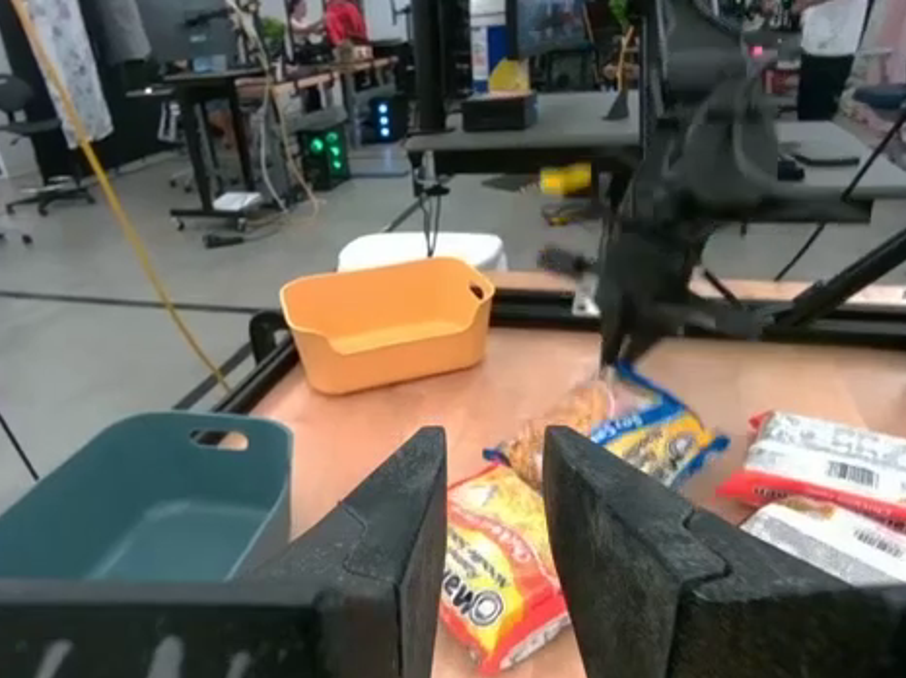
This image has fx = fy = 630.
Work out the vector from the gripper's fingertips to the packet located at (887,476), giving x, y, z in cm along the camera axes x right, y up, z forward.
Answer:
[27.7, -5.9, 29.2]
